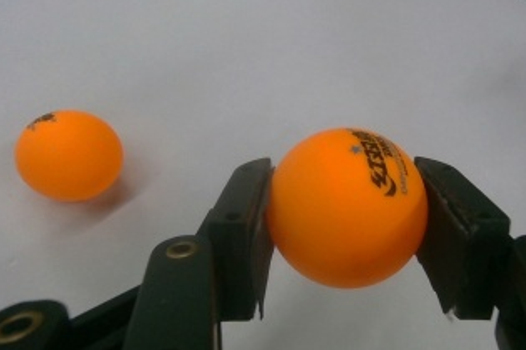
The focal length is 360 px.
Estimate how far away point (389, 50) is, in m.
0.292
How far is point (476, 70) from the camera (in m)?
0.307
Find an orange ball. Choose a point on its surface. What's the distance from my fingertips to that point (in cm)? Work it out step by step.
Where the fingertips would meet: pixel (338, 189), depth ≈ 11.4 cm
Orange ball: pixel (348, 204), depth ≈ 6.6 cm
Ahead = object depth - fingertip depth = 6.6 - 11.4 = -4.8 cm
Right of the fingertips ≈ -0.2 cm
Down from the fingertips ≈ 0.0 cm
Straight-line distance = √(ahead² + right² + down²) = √((-4.8)² + (-0.2)² + 0.0²) = 4.8 cm
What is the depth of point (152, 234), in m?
0.171
